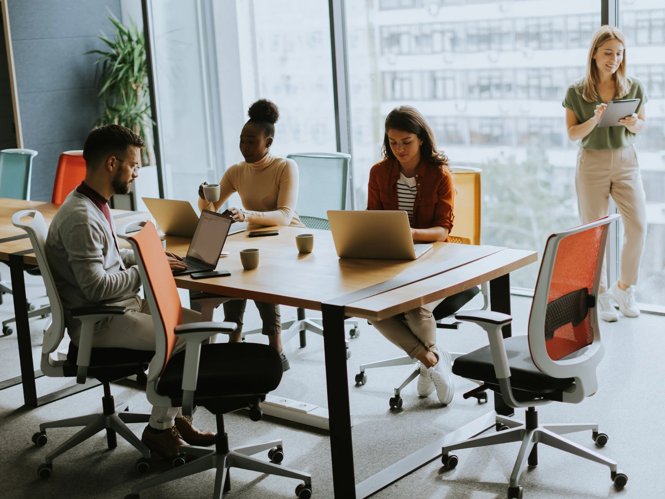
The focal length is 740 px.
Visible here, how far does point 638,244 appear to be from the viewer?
14.0 ft

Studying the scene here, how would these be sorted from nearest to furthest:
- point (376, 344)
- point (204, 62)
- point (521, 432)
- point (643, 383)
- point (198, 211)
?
point (521, 432) → point (643, 383) → point (376, 344) → point (198, 211) → point (204, 62)

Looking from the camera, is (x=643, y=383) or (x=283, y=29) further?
(x=283, y=29)

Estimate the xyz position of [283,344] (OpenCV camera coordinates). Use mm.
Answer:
(-263, 514, 4012)

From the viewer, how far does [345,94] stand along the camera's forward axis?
17.6 ft

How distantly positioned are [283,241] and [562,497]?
159 cm

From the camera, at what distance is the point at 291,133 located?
19.4 feet

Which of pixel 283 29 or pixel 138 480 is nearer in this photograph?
pixel 138 480

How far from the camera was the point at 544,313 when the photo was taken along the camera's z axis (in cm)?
227

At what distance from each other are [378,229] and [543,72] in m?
2.34

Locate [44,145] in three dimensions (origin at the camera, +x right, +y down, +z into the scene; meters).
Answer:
(-2.74, -0.99, 7.07)

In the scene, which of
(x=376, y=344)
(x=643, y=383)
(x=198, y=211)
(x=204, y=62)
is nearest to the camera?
(x=643, y=383)

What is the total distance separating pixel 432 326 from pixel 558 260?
92 cm

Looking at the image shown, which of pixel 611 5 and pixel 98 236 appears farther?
pixel 611 5

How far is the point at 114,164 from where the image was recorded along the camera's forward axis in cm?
275

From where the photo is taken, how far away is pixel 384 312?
2.28 meters

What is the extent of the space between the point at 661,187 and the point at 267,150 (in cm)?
233

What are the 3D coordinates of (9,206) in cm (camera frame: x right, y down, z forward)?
(-210, -28, 482)

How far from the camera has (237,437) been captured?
309 cm

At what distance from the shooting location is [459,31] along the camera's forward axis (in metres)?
4.83

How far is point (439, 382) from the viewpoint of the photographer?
128 inches

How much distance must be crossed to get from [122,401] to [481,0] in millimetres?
3225

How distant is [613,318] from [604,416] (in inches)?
51.3
